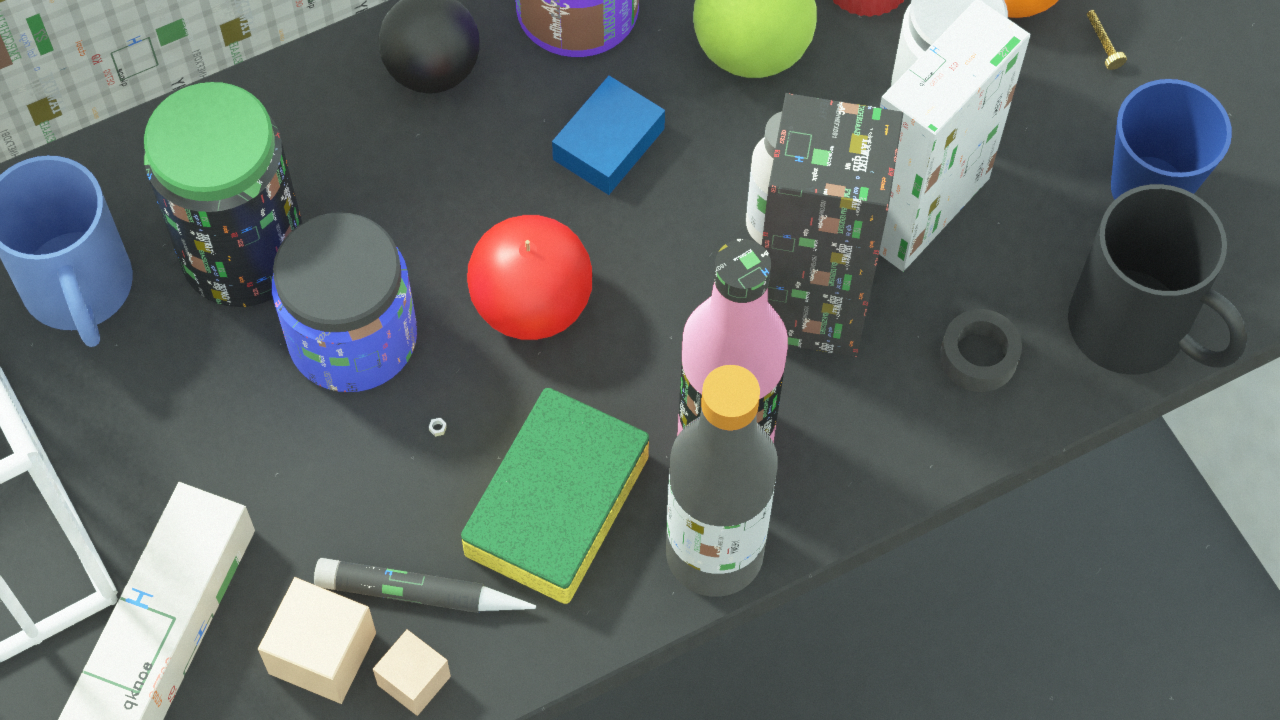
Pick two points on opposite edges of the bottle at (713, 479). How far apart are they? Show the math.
Physical span ≈ 5.8 cm
Edge pixels: (669, 477), (774, 483)
Span in pixels = √((774 - 669)² + (483 - 477)²) = 105 px
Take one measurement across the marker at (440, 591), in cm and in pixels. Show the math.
Physical span ≈ 13.3 cm
Edge pixels: (315, 571), (535, 607)
Span in pixels = √((535 - 315)² + (607 - 571)²) = 223 px
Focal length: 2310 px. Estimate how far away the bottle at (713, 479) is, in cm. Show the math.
Depth = focal length × physical span / span in pixels = 2310 × 5.8 / 105 = 127.6 cm
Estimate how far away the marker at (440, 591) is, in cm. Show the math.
Depth = focal length × physical span / span in pixels = 2310 × 13.3 / 223 = 137.8 cm
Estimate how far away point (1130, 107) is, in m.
1.470
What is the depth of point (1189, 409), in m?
2.319
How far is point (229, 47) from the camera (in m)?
1.925
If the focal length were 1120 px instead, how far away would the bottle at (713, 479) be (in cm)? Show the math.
Depth = focal length × physical span / span in pixels = 1120 × 5.8 / 105 = 61.9 cm
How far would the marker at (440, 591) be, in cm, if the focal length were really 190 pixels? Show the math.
Depth = focal length × physical span / span in pixels = 190 × 13.3 / 223 = 11.3 cm
